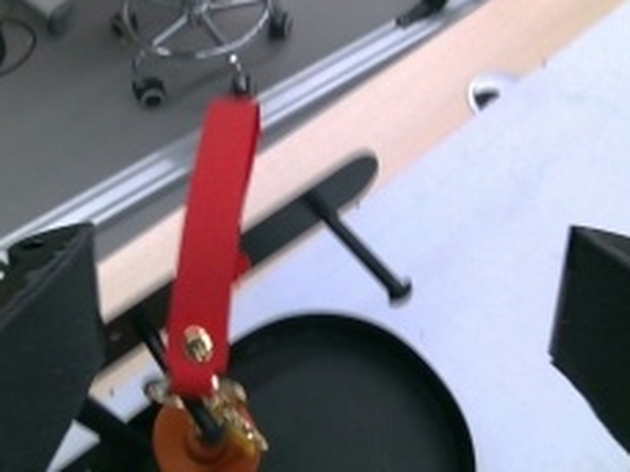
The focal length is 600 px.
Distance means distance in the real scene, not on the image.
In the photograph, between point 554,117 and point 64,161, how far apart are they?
1.02 m

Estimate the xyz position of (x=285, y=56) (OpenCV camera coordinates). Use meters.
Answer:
(-0.069, -0.413, 1.374)

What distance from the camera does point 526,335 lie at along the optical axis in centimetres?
37.2

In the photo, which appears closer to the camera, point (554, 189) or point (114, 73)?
point (554, 189)

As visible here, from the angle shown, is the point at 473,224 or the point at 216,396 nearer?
the point at 216,396

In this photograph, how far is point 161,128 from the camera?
1251mm

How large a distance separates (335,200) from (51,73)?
1326mm

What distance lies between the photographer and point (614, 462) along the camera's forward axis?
0.34m

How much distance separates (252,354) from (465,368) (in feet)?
0.41

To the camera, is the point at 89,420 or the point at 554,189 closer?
the point at 89,420

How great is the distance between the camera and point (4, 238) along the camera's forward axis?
3.633 feet

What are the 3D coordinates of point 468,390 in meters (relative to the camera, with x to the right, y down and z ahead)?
(0.088, 0.089, 0.354)

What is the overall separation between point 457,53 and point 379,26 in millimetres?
977

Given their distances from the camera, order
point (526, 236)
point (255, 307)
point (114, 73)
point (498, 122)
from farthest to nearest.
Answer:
point (114, 73), point (498, 122), point (526, 236), point (255, 307)

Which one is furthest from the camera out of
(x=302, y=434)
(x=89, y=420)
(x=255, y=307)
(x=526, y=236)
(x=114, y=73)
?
(x=114, y=73)

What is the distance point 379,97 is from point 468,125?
0.08 metres

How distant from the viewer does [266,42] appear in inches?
54.82

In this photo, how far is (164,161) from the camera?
3.957 ft

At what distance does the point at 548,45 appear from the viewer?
521mm

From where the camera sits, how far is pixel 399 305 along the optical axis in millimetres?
378

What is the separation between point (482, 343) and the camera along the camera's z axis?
36.8cm

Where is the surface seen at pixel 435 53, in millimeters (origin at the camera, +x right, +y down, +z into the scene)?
(101, -154, 514)

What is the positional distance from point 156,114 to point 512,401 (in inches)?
42.58
